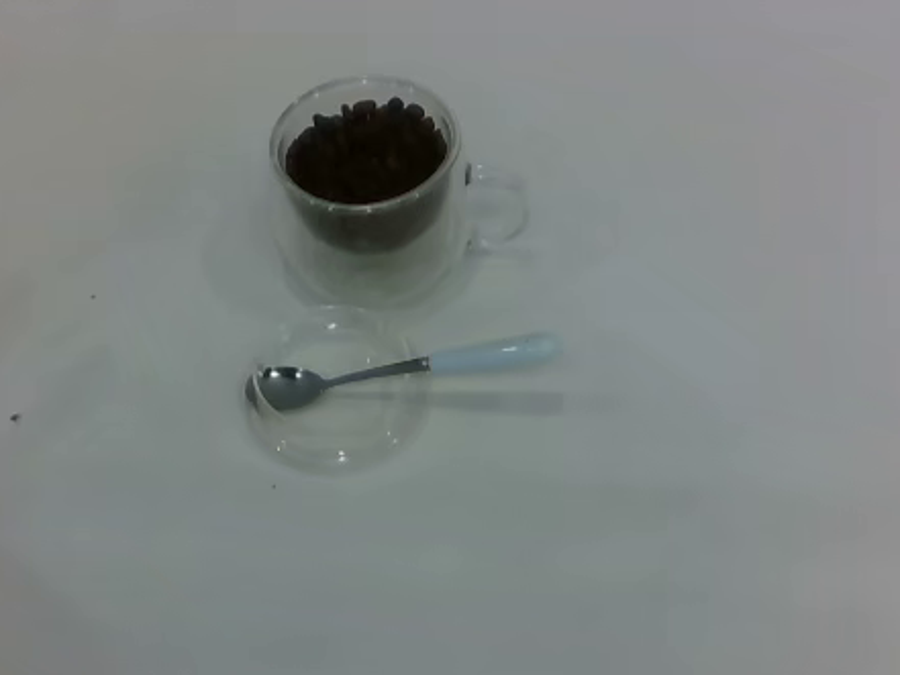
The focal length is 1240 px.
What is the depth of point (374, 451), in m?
0.563
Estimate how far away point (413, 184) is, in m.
0.568
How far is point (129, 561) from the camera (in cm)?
54.3
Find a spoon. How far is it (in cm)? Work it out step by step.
Position in the image: (288, 386)
Edges: (245, 393), (557, 354)
Apparent size = √((557 − 245)² + (393 − 354)²) = 314 px
Physical size ≈ 14.7 cm
Depth = focal length × physical size ÷ apparent size = 1240 × 14.7 ÷ 314 = 58.1 cm
